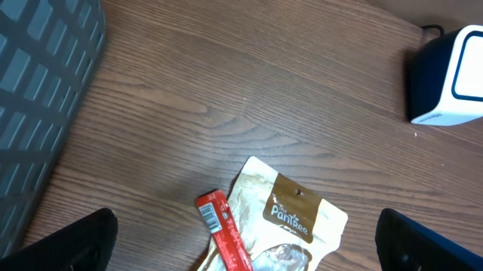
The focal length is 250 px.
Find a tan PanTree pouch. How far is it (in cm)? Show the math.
Pixel: (290, 224)
Edge pixels: (229, 198), (324, 255)
Size in the image = √((324 - 229)² + (255 - 198)²) = 111 px
True size ≈ 13.8 cm
Depth = focal length · true size / size in the image = 250 · 13.8 / 111 = 31.1 cm
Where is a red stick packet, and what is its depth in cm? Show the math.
Pixel: (212, 202)
Edge pixels: (214, 239), (237, 228)
Size in the image = √((237 - 214)² + (239 - 228)²) = 25 px
True size ≈ 2.8 cm
Depth = focal length · true size / size in the image = 250 · 2.8 / 25 = 28.0 cm
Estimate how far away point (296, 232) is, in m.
0.29
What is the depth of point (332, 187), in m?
0.33
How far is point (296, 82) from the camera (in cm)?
34.1
